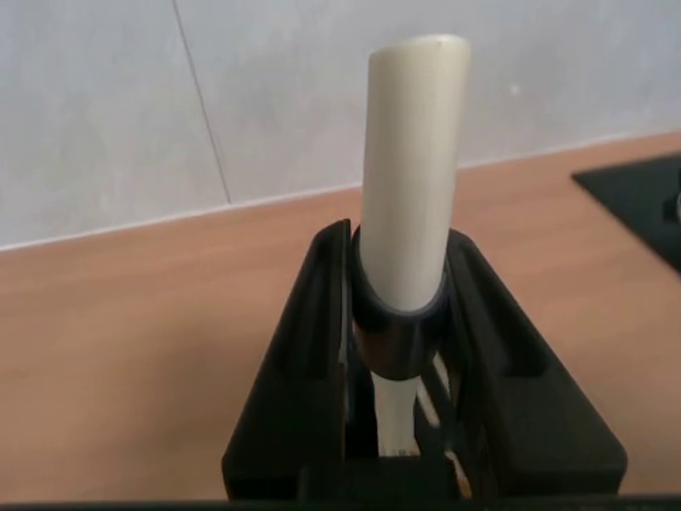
pixel (x=356, y=102) depth ... 24.9 in
distance from camera to pixel (x=612, y=374) ... 17.4 in
pixel (x=172, y=230) depth estimate ... 24.5 in
range delta pixel (x=626, y=148) minus pixel (x=542, y=315) ... 11.0 in
distance from pixel (x=612, y=374) to pixel (x=172, y=230) ... 21.7 in
straight-line distance pixel (x=593, y=151) to pixel (x=542, y=315) ... 16.9 in
pixel (x=593, y=151) depth estimate ... 30.5 in
